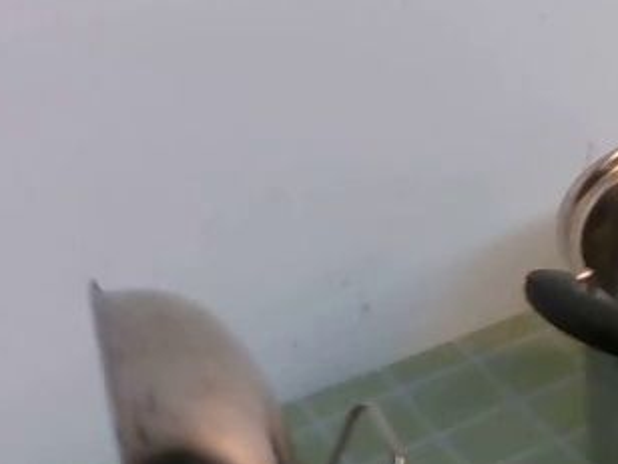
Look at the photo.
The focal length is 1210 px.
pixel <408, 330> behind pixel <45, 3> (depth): 159 mm
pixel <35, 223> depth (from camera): 588 mm
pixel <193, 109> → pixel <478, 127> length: 160 mm
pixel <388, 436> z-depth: 645 mm
